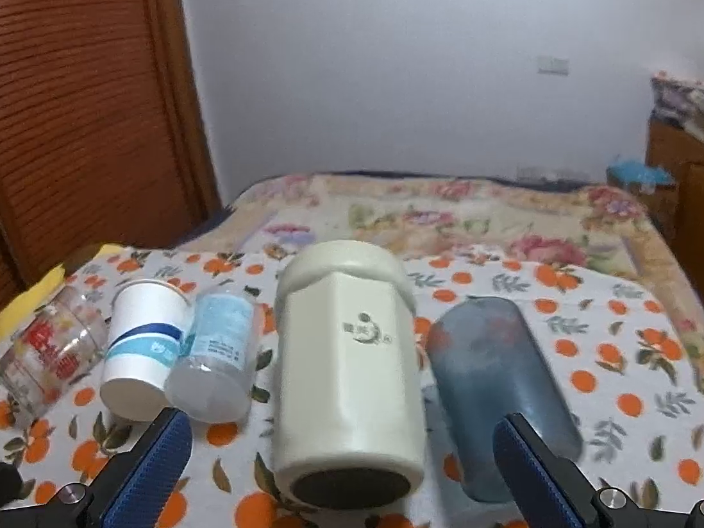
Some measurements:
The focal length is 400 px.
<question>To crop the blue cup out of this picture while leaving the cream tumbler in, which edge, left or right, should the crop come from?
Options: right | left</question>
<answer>right</answer>
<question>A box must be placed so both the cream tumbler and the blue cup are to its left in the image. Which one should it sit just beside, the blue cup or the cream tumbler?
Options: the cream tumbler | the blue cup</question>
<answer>the blue cup</answer>
